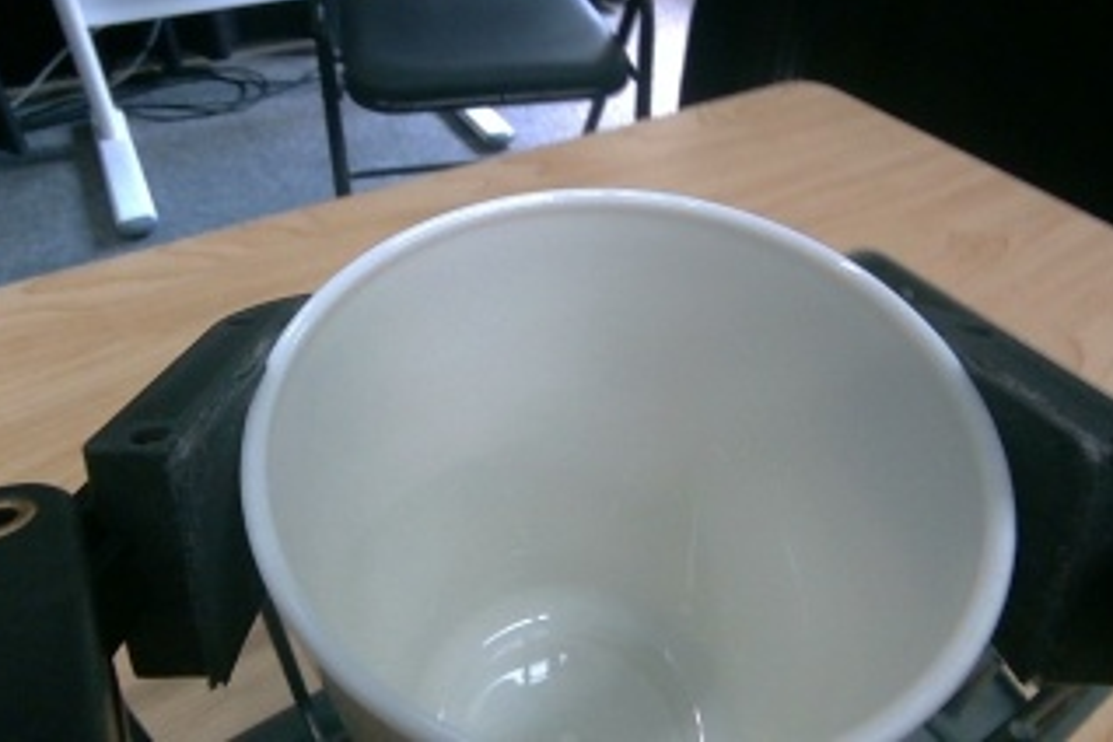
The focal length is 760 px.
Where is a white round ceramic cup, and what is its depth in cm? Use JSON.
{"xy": [631, 505], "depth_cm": 11.6}
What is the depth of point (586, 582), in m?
0.13
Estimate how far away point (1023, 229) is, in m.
0.38
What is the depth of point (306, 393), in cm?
8.3
